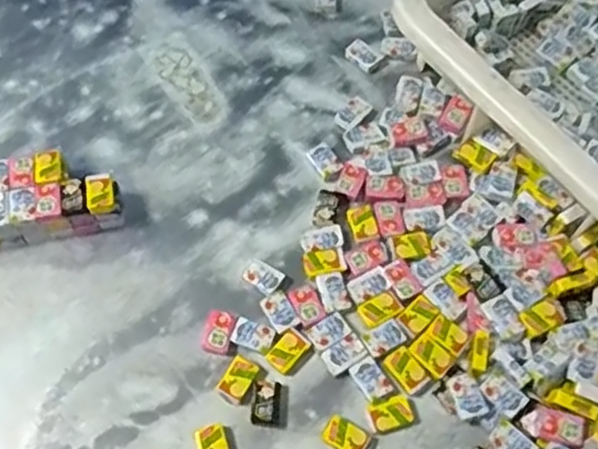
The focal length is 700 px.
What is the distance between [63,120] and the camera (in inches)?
20.63

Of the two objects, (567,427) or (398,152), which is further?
(398,152)

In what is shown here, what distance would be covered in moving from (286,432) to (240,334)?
66 millimetres

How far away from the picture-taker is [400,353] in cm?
44.1

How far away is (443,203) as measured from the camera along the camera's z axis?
1.611 feet

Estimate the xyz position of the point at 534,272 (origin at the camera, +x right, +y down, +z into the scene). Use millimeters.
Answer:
(153, 31, 463)

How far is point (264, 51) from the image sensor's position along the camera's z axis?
558 millimetres

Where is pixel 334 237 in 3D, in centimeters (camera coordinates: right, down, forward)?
(2.4, 0.9, 47.4)

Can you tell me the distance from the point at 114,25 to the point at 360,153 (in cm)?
23.1

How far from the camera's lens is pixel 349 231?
478mm

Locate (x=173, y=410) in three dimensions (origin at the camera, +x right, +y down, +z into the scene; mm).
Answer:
(-77, 113, 426)

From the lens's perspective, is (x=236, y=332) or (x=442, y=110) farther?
(x=442, y=110)

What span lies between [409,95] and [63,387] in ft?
1.029

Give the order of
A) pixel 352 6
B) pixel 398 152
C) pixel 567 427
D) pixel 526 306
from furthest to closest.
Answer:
pixel 352 6 > pixel 398 152 > pixel 526 306 > pixel 567 427

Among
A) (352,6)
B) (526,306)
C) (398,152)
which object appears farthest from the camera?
(352,6)

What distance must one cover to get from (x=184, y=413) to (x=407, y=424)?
13.5 centimetres

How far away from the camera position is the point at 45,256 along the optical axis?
18.47 inches

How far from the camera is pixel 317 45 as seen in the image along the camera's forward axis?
0.565m

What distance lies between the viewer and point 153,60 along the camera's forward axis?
0.552 metres

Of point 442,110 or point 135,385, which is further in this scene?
point 442,110

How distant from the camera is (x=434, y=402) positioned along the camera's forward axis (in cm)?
43.3

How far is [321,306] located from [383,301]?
0.040 metres

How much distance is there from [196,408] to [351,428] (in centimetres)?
9.4
